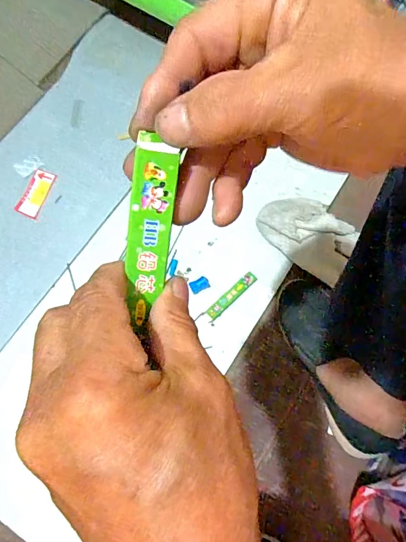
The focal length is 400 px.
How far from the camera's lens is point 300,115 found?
14.5 cm

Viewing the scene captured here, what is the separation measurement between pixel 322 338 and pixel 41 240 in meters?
0.488

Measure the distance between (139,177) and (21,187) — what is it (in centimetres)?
61.0

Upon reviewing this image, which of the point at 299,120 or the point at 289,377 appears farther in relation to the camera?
the point at 289,377

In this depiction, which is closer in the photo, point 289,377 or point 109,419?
point 109,419

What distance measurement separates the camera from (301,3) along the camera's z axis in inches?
5.64

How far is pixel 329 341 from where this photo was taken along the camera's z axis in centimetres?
57.0

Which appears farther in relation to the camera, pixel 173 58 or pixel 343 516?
pixel 343 516

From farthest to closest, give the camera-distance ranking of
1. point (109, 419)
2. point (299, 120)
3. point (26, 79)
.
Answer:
1. point (26, 79)
2. point (299, 120)
3. point (109, 419)

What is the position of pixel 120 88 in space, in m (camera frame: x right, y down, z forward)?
(-0.157, -0.347, 0.766)

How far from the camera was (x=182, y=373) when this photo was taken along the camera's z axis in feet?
0.486

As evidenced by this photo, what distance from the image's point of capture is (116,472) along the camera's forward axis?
0.118 meters

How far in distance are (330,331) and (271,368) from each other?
4.63 inches

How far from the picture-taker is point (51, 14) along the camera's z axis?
0.819 meters

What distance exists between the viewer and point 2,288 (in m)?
0.666

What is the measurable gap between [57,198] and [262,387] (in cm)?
47.7

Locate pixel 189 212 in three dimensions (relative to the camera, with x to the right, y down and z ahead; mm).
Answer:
(-6, -27, 183)

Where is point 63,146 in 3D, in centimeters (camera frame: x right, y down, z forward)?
(-25.2, -22.5, 72.7)

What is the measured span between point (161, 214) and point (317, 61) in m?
0.081

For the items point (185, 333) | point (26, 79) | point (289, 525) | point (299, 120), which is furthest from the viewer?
point (26, 79)

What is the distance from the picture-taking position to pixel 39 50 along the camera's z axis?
0.794m

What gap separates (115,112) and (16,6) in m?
0.305

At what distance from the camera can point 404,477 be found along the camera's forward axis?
18.35 inches
